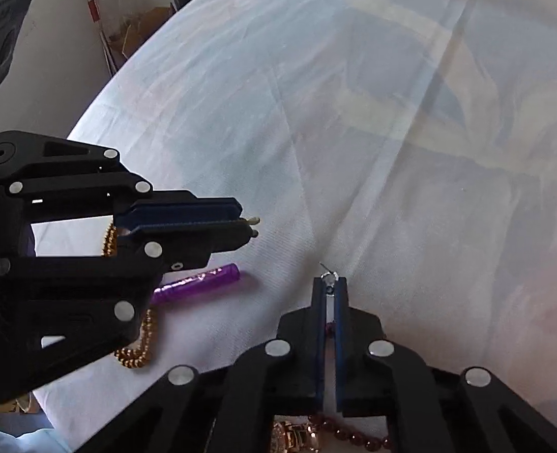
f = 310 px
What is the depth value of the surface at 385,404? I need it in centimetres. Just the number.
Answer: 6.7
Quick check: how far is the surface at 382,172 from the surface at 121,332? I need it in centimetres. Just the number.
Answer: 14.8
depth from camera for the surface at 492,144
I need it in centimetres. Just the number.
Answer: 14.9
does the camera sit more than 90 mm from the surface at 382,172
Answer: yep
